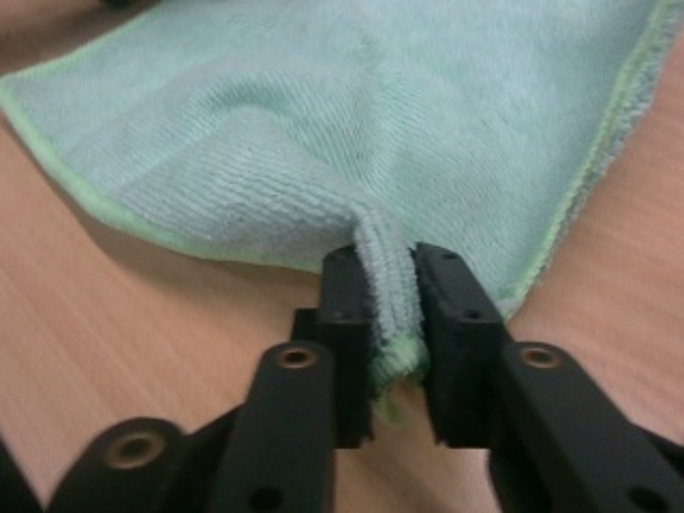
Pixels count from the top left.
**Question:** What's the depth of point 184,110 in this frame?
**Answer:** Depth: 187 millimetres.

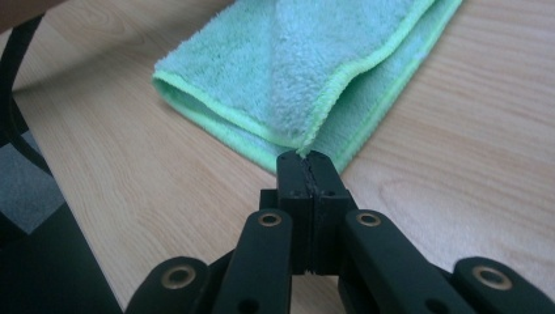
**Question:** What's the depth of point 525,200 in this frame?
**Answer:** Depth: 93 millimetres.

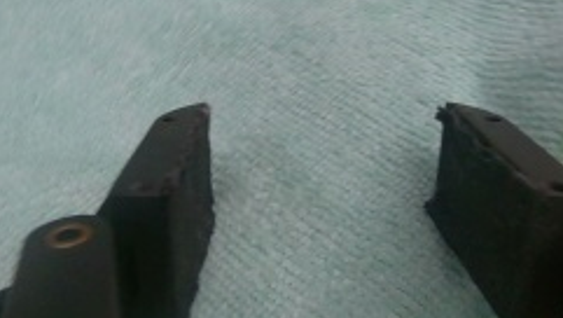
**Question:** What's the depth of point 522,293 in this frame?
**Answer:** Depth: 71 millimetres.

